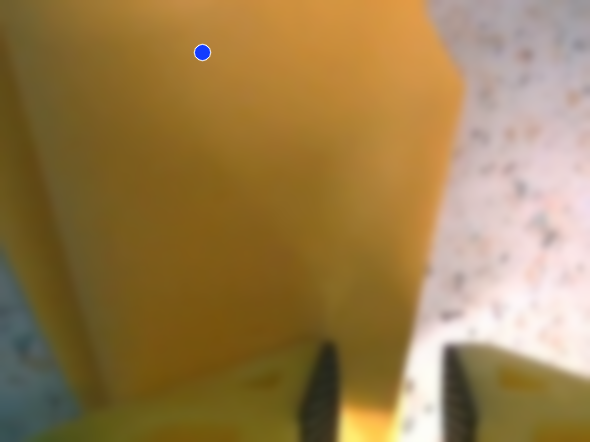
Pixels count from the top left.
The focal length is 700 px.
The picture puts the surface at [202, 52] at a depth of 7.6 centimeters.
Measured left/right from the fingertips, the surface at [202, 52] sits 2.1 centimeters to the left.
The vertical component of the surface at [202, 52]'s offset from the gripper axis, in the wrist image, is 4.5 centimeters up.
